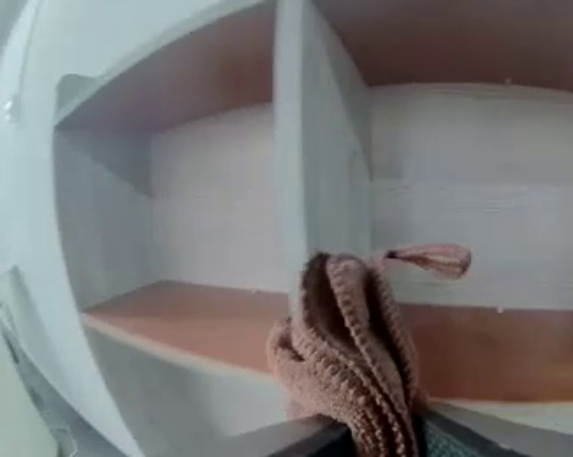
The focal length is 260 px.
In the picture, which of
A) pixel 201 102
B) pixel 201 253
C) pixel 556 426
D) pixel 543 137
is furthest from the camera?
pixel 201 253

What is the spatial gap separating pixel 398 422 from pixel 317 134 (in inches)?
5.53

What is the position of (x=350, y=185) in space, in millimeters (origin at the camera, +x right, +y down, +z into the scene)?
(45, -32, 191)

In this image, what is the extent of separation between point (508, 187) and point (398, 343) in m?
0.185

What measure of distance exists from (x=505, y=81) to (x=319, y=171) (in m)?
0.181

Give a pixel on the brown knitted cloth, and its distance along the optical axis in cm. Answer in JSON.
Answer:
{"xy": [354, 368], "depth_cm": 8.3}

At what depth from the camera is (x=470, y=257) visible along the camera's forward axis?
7.55 inches

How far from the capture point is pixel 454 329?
0.160m

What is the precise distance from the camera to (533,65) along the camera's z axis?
124 millimetres

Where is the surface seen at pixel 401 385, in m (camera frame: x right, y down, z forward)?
(0.039, 0.059, 0.081)

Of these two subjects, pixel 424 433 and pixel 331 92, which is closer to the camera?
pixel 424 433

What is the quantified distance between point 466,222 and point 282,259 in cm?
18.8

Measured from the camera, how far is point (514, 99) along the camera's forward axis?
0.530ft

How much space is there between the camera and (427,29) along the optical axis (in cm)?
12.9

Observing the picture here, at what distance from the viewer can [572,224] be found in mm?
141

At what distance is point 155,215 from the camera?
39.0cm

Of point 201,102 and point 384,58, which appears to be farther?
point 201,102

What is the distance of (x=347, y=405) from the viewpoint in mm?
81
